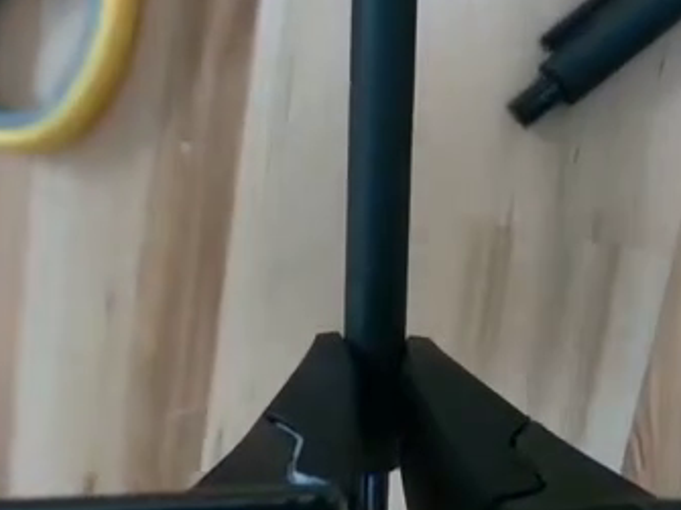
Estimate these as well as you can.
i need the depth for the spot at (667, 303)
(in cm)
12.8 cm.
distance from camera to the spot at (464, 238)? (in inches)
5.1 in.
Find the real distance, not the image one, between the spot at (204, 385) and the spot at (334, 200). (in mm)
48 mm.
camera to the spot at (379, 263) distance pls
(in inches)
3.7 in.
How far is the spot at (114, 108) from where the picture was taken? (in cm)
13.2 cm.
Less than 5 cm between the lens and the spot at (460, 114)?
No.
